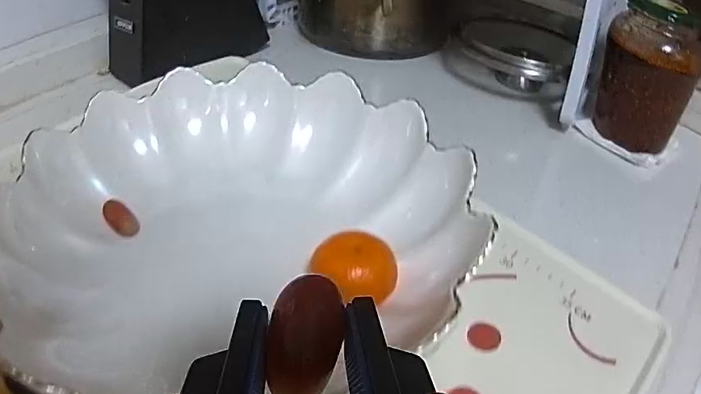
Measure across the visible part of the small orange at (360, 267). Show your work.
Actual size ≈ 4.4 cm
Edges: (327, 238), (390, 294)
Size in the image = √((390 - 327)² + (294 - 238)²) = 84 px
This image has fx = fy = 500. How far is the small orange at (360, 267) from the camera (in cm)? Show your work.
Distance from the camera = focal length · actual size / size in the image = 500 · 4.4 / 84 = 26.2 cm
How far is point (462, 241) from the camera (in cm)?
24.7
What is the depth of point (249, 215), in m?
0.33
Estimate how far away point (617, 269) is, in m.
0.30
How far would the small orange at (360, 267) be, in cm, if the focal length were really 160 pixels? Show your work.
Distance from the camera = focal length · actual size / size in the image = 160 · 4.4 / 84 = 8.4 cm
